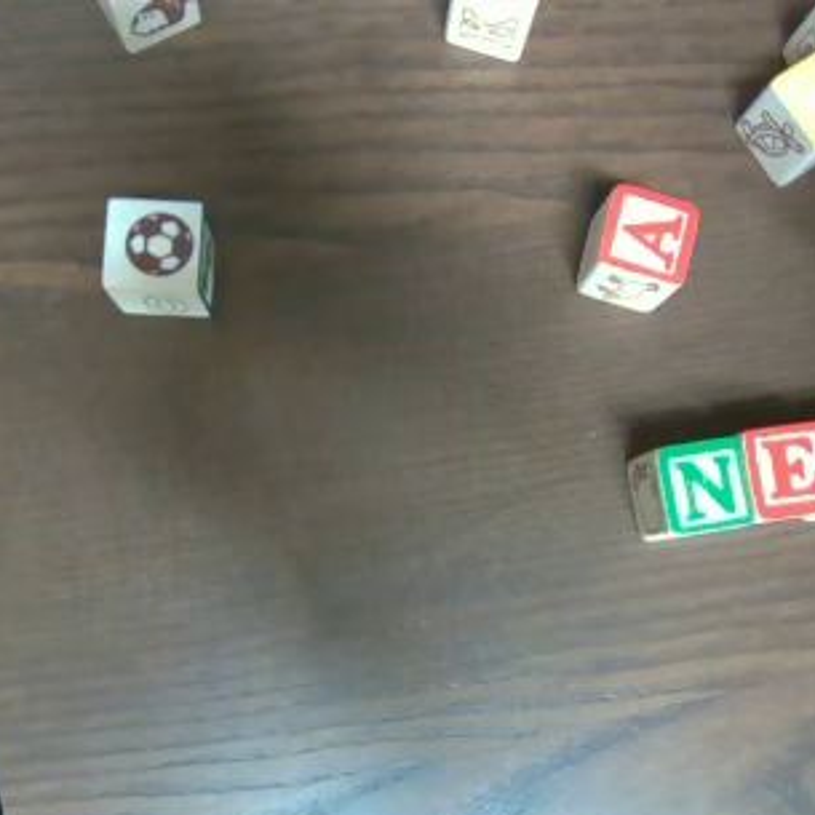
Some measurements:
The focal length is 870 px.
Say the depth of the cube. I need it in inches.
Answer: 11.3
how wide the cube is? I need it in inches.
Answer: 1.4
